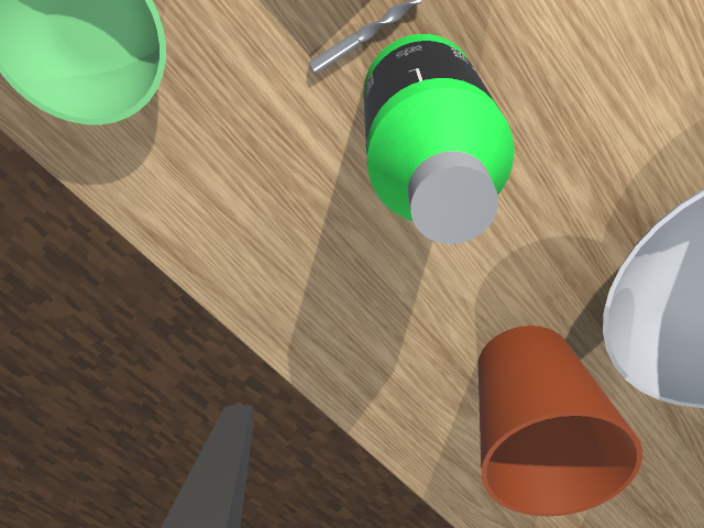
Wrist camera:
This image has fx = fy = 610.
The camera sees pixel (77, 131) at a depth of 329 mm.
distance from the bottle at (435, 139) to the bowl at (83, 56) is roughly 194 mm
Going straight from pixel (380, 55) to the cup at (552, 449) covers 270 mm.
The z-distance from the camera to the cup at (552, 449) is 396 mm.
